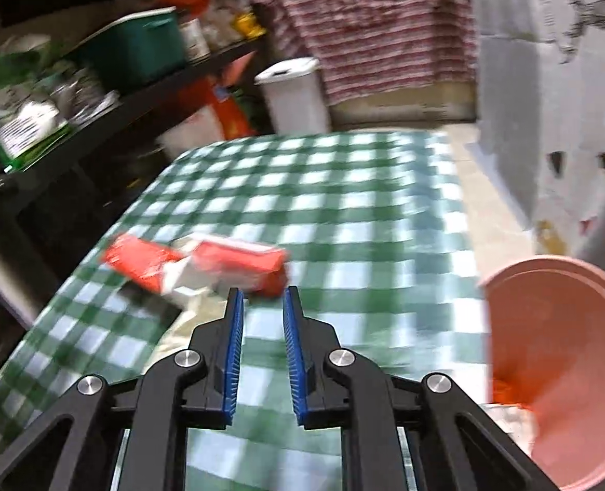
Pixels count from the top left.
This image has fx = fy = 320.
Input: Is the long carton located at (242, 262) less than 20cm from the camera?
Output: no
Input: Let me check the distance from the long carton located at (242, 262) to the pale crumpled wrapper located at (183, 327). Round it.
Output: I'd say 8cm.
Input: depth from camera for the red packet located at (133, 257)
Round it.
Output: The red packet located at (133, 257) sits about 28cm away.
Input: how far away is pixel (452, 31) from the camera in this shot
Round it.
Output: Approximately 89cm.
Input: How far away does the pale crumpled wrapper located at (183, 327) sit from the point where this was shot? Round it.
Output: That's 22cm.
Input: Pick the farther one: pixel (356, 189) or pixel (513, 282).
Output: Farther: pixel (356, 189)
